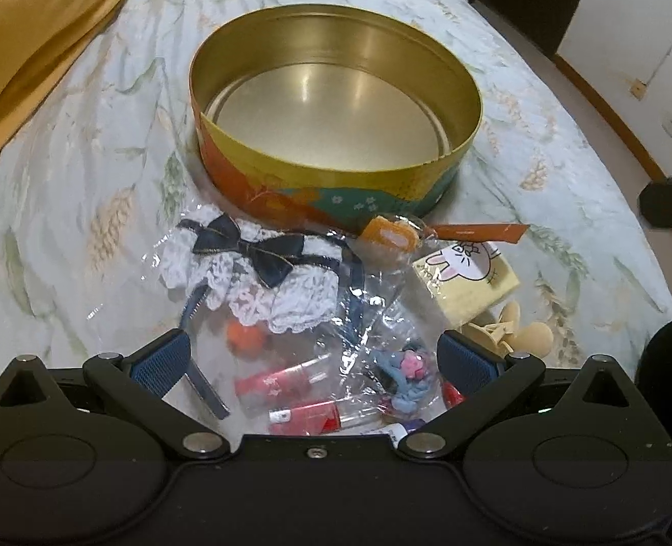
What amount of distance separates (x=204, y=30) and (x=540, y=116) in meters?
0.509

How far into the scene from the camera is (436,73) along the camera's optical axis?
39.2 cm

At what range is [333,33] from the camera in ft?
1.368

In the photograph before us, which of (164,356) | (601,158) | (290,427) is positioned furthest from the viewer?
(601,158)

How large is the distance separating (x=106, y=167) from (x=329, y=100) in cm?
26.0

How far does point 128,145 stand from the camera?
1.085 feet

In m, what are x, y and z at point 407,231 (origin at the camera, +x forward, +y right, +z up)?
(0.277, 0.053, 0.030)

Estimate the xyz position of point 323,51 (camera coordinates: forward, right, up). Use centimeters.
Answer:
(43.3, -1.4, 28.5)

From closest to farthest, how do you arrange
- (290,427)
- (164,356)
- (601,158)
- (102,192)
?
1. (164,356)
2. (290,427)
3. (102,192)
4. (601,158)

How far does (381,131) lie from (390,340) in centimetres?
24.6

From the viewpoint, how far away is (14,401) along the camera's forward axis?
0.209 feet

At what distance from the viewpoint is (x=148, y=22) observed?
1.416 feet

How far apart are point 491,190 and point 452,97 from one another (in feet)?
0.383

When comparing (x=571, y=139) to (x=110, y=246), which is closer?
(x=110, y=246)

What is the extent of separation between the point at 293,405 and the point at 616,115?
2397mm

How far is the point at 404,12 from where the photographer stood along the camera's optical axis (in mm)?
575

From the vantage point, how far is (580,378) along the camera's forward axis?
0.077 m

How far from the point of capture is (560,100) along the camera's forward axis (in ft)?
5.646

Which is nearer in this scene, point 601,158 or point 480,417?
point 480,417

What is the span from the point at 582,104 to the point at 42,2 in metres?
2.465

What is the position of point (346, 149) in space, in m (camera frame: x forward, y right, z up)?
(0.375, 0.012, 0.125)

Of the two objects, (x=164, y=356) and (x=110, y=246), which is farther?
(x=110, y=246)

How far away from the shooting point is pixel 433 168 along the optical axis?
0.917 ft
